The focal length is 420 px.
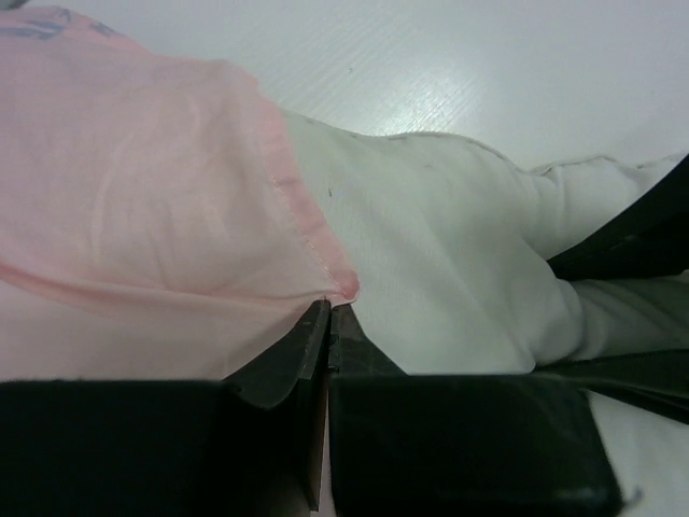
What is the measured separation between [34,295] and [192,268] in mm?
89

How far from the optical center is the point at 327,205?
0.249 meters

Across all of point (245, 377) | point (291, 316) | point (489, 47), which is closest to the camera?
point (245, 377)

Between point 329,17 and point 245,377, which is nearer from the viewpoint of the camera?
point 245,377

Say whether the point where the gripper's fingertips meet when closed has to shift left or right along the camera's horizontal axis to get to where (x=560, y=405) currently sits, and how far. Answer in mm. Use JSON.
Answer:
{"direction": "right", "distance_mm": 23}

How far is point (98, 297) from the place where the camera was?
0.752 ft

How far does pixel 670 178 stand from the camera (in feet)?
0.523

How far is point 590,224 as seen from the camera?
24.5cm

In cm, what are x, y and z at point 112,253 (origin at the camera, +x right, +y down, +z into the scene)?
(-13.0, -0.6, 23.1)

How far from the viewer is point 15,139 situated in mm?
248

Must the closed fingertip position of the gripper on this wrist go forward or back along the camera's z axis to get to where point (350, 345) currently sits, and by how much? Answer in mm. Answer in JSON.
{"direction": "back", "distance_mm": 49}

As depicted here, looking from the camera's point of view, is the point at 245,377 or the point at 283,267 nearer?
the point at 245,377

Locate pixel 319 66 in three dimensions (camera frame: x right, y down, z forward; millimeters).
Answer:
(-20, -140, 296)

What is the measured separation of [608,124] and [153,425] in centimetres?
40.8

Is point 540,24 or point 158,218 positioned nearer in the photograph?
point 158,218

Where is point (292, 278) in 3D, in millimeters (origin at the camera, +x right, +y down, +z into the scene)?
(-30, 8, 231)

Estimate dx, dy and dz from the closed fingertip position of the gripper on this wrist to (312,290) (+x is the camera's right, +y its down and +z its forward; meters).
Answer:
(-0.013, -0.002, 0.081)

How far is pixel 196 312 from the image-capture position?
0.747 feet

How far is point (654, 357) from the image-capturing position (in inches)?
6.22

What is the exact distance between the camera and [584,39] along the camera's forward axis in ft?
1.110

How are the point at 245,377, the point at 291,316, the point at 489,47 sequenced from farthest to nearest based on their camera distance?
the point at 489,47 > the point at 291,316 > the point at 245,377

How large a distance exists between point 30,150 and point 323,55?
0.196 m

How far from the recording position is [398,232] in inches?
9.72

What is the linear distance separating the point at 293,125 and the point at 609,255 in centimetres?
19.6

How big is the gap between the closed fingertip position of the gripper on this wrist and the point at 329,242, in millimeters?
93

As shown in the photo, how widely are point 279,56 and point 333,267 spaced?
0.534 feet

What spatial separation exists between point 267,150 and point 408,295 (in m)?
0.121
